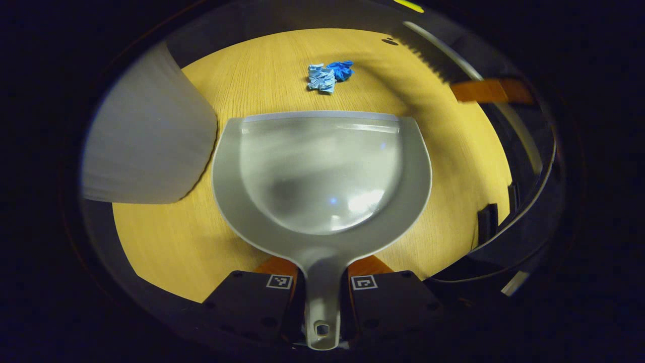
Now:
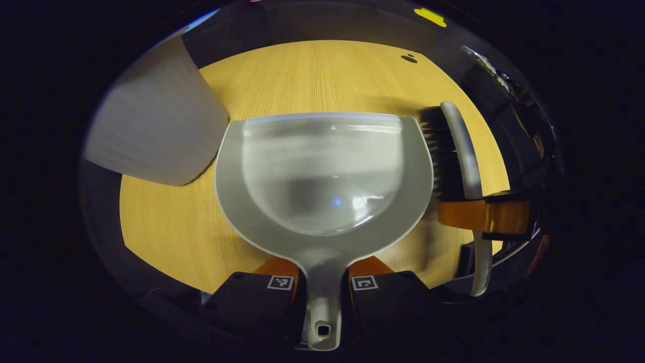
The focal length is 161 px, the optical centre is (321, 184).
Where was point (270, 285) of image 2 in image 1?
on the gripper
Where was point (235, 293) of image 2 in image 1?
on the gripper
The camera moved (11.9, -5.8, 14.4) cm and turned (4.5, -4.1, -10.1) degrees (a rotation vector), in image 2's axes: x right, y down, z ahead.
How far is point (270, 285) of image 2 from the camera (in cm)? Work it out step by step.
Match in image 1: it moves with the camera, so can't triangulate
Depth by eye ≈ 6.5 cm
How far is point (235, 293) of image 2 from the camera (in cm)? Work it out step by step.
Match in image 1: it moves with the camera, so can't triangulate
Depth by eye ≈ 5.4 cm
